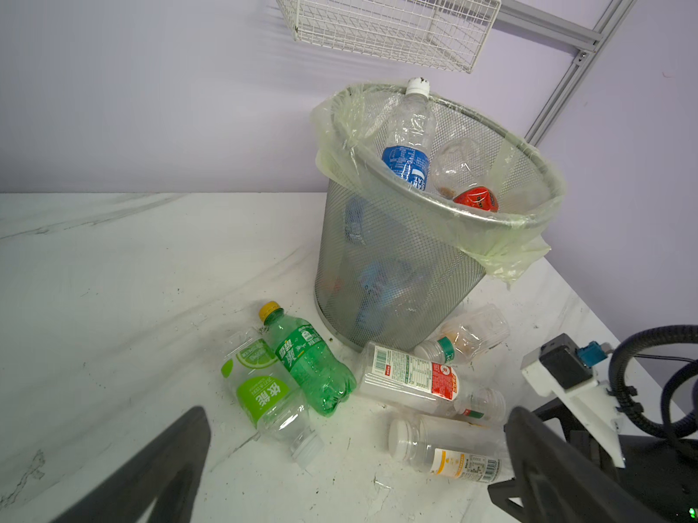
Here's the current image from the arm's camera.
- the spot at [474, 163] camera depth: 41 cm
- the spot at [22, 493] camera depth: 29 cm
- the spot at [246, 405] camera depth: 33 cm
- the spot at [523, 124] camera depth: 76 cm
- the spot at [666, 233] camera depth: 57 cm
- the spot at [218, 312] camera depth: 44 cm
